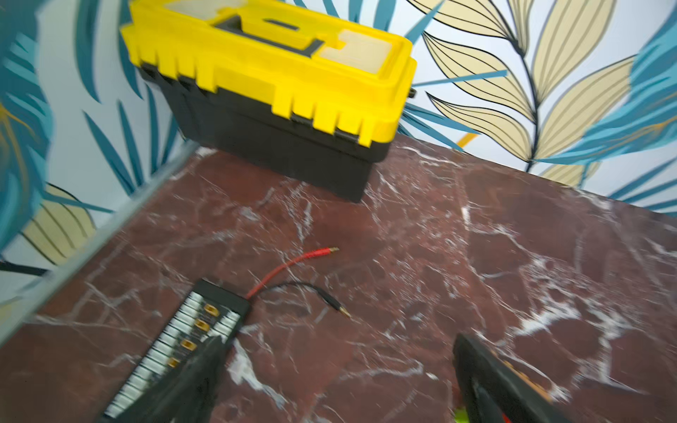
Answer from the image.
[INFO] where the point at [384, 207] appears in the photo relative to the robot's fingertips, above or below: Above.
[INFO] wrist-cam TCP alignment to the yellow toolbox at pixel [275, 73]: Left 2.7 inches and up 3.8 inches.
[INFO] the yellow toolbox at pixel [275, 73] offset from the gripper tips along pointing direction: 9.3 inches.
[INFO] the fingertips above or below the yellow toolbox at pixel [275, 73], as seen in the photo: Below.
